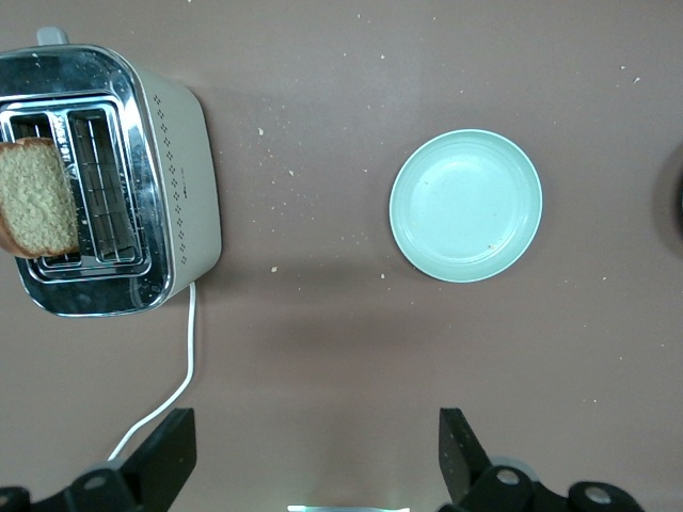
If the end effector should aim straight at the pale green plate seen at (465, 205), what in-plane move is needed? 17.1 cm right / 10.1 cm up.
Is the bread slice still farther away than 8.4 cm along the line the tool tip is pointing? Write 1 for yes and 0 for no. 1
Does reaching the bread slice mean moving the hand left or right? Left.
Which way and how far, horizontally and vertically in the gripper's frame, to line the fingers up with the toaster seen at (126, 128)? 18.4 cm left / 16.1 cm up.
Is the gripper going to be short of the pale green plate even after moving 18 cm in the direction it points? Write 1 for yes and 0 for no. 1
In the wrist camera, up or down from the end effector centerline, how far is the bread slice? 7.9 cm up.
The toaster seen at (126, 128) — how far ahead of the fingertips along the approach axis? ~21.5 cm.
